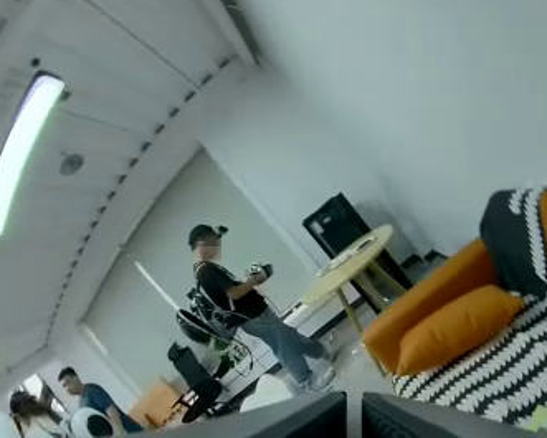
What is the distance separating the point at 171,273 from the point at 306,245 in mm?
1799

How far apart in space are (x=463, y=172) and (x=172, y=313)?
349.5 cm

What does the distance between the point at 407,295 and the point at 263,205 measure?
206.1 cm

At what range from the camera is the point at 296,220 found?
260.5 centimetres

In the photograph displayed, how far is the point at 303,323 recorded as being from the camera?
2.528m

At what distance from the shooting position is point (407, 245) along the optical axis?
2225 millimetres

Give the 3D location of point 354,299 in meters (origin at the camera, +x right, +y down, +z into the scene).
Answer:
(0.798, 0.814, 2.340)

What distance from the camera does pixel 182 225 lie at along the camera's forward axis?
3106mm

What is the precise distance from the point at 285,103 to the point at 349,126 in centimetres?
97.4

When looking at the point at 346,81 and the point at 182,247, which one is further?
the point at 182,247

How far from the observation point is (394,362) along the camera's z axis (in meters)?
0.682

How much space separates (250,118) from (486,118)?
2435 millimetres

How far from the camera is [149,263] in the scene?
10.727 ft

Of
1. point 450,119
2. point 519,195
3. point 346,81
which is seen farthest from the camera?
point 346,81

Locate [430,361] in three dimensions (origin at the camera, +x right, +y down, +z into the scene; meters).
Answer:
(0.398, 0.370, 0.493)

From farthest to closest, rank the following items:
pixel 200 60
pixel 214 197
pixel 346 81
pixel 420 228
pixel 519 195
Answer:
pixel 214 197 → pixel 200 60 → pixel 420 228 → pixel 346 81 → pixel 519 195

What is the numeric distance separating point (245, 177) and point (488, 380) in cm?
263.1

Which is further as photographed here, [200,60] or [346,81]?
[200,60]

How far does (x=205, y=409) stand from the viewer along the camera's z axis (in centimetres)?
249.8

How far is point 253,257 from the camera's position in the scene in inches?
113.53

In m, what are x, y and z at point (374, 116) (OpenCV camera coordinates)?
(0.516, -0.584, 1.288)

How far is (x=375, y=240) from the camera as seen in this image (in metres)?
1.120

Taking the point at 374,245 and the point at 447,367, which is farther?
the point at 374,245
